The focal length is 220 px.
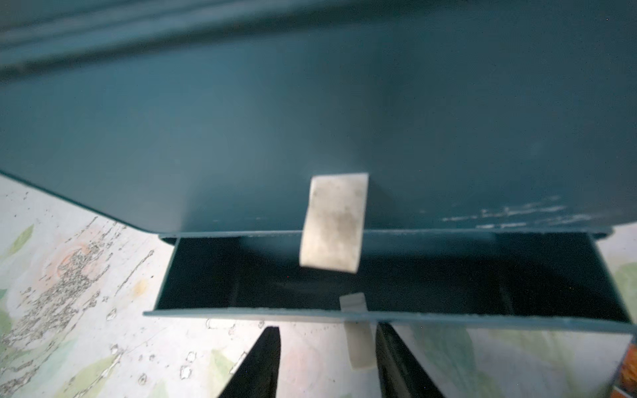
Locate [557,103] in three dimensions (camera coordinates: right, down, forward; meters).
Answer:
(0.041, -0.017, 0.039)

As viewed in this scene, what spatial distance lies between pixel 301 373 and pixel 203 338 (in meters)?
0.07

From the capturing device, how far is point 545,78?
0.04 m

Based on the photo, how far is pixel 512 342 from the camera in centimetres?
12.9

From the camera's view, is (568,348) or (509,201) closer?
(509,201)

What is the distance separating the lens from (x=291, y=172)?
0.06m

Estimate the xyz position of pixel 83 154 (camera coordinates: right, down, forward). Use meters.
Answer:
(-0.059, -0.012, 0.055)

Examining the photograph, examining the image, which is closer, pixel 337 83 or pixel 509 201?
pixel 337 83

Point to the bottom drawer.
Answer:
(241,313)

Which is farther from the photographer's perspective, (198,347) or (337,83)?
(198,347)

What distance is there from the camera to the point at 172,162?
0.06 meters

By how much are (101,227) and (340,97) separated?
278 mm

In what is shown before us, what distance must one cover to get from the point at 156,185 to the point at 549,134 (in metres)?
0.10

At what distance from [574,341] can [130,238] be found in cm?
32.7

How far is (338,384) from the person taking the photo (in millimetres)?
134

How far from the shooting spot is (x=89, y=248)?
20.6cm

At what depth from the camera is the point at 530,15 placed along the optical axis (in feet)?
0.10

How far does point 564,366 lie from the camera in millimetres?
121
